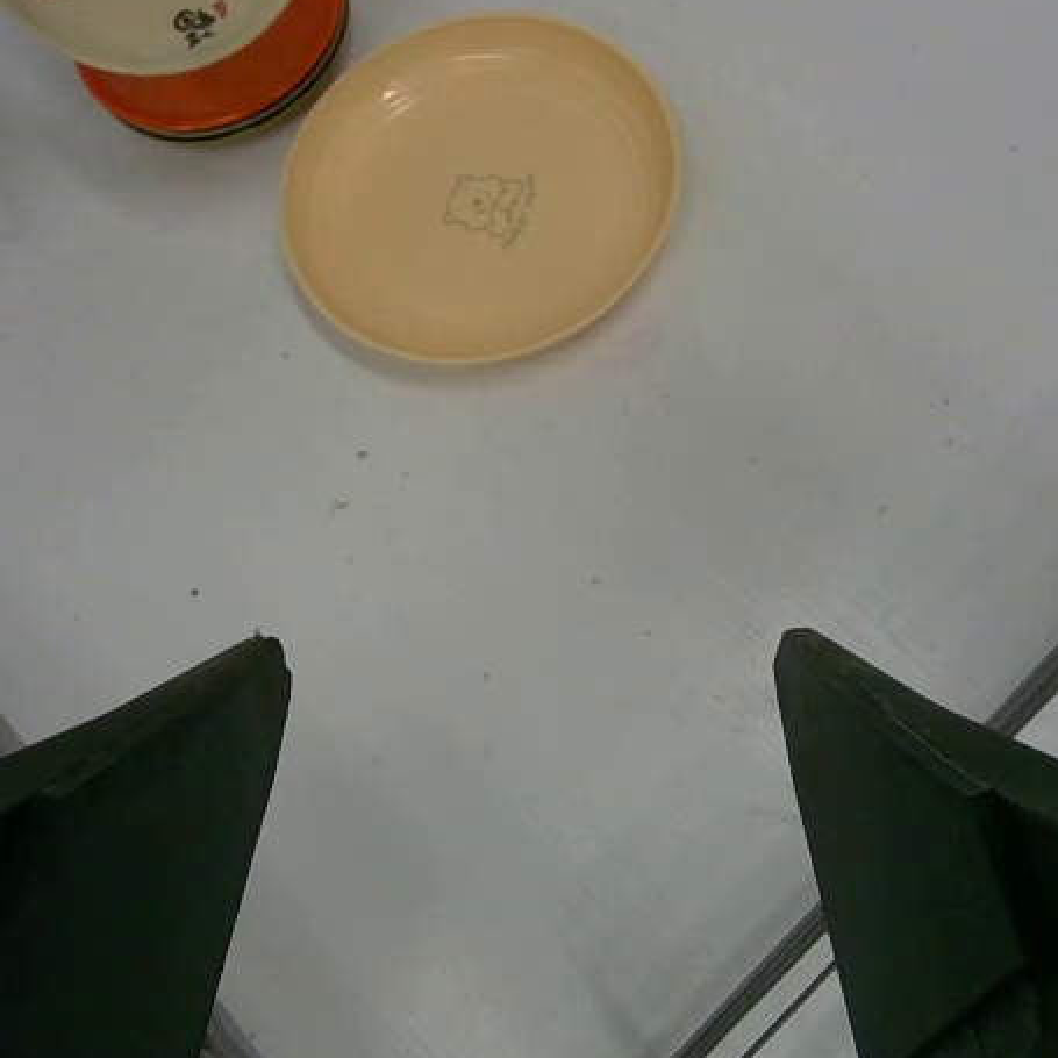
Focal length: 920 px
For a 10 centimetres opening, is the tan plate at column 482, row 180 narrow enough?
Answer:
No
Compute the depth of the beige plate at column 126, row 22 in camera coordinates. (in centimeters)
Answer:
Depth: 40.4 centimetres.
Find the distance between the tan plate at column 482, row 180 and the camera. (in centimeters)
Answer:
I'd say 46.8 centimetres.
